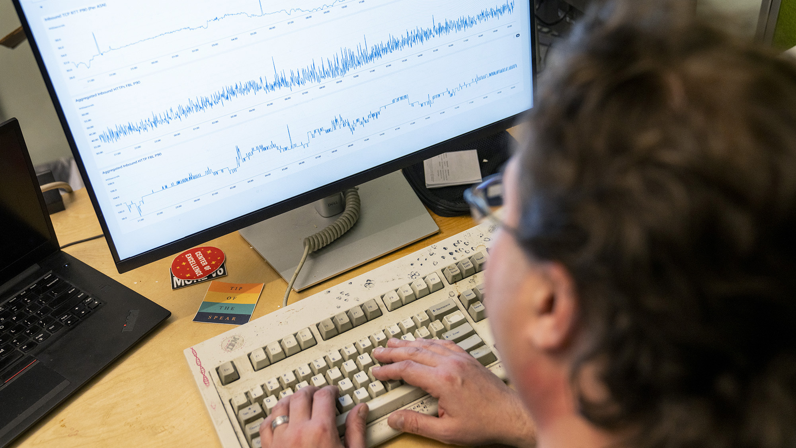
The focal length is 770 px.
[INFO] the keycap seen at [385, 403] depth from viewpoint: 790 mm.
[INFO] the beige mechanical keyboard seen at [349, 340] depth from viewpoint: 845 mm.
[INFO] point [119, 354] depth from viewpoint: 875 mm.
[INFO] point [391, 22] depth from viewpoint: 885 mm.
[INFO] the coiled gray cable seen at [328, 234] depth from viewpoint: 980 mm.
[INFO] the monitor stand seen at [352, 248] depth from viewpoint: 986 mm.
